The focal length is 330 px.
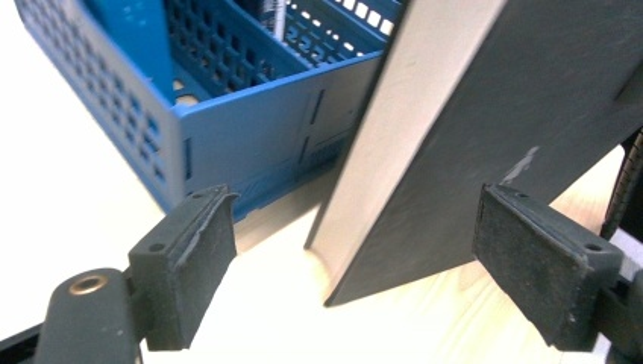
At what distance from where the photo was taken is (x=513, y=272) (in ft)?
0.264

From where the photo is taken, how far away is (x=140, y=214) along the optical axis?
0.196 m

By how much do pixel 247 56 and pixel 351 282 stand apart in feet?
0.533

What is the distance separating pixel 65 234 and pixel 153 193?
48 millimetres

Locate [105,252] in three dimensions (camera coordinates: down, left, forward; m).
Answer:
(0.038, 0.117, 0.177)

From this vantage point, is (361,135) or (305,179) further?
(305,179)

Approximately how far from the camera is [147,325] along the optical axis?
2.56 inches

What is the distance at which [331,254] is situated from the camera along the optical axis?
19.5cm

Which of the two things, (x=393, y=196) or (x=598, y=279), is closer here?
(x=598, y=279)

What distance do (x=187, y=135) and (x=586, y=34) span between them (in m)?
0.154

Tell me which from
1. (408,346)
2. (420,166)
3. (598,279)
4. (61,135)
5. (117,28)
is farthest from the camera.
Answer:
(61,135)

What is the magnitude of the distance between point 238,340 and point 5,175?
16.6 cm

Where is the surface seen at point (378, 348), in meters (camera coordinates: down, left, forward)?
(0.093, -0.032, 0.184)

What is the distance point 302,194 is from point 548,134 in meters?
0.152

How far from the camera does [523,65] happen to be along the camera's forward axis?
114mm

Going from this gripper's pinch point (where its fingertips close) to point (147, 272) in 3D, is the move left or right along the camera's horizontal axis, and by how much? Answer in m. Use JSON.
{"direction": "left", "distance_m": 0.043}

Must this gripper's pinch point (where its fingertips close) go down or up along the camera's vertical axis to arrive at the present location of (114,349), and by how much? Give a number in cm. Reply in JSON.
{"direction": "down", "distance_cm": 1.7}

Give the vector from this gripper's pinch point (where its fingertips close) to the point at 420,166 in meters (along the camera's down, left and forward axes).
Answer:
(-0.014, -0.029, 0.016)

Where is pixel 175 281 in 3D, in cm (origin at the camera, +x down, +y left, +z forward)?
(1.9, 2.9, 6.4)

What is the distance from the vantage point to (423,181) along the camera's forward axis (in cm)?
13.9

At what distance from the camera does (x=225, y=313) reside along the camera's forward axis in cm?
17.4

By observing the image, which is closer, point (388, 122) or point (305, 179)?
point (388, 122)

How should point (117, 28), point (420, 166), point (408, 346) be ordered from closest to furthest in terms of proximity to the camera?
1. point (420, 166)
2. point (117, 28)
3. point (408, 346)

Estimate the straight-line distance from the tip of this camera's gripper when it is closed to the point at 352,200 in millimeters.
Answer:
49

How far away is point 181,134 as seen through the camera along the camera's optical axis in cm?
13.0

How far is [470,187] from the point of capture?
16.2 centimetres

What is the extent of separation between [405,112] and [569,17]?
0.195 feet
